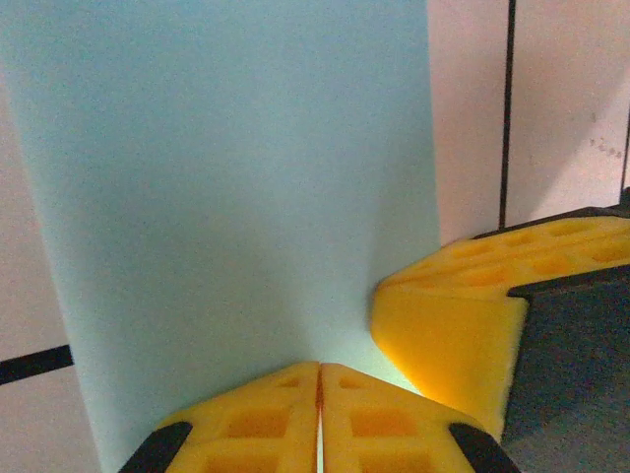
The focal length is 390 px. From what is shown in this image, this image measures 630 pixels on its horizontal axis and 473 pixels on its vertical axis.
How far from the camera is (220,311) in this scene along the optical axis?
82mm

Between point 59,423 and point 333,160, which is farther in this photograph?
point 333,160

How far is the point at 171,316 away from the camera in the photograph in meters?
0.077

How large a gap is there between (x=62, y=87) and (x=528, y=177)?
14.1 cm

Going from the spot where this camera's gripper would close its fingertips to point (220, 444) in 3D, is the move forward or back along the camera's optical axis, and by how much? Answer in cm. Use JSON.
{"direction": "back", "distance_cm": 3.5}

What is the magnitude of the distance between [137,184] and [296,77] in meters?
0.040

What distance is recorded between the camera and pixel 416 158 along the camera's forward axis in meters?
0.107

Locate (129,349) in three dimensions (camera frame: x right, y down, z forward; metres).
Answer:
(-0.035, 0.021, 0.073)

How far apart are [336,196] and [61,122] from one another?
0.187 ft

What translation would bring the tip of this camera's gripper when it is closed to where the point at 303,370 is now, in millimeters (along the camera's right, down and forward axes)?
(-3, -6, -9)

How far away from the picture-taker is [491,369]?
8.0 centimetres

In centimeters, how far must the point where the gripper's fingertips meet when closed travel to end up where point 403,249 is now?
4.2

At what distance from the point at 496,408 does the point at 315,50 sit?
86 mm

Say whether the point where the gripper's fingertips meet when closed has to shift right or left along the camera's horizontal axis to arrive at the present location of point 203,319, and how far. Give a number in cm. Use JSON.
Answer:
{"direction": "left", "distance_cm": 2.4}

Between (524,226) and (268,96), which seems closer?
(268,96)

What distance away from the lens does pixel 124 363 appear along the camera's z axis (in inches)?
2.88

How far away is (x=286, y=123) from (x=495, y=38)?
0.261 feet

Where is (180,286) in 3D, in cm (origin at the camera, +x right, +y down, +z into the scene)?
(-2.6, 0.9, 7.7)

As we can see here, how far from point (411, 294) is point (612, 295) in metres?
0.039

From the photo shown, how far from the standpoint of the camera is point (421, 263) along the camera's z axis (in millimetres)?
111

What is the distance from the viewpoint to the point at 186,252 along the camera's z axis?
0.076 meters

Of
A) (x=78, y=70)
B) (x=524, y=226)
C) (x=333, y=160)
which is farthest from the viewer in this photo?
(x=524, y=226)

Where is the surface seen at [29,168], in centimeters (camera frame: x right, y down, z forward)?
(-4.5, -1.1, 6.1)

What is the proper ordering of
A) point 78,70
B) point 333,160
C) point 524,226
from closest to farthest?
1. point 78,70
2. point 333,160
3. point 524,226

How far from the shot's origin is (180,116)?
0.236 ft

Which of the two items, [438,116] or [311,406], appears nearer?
[311,406]

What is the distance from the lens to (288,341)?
93mm
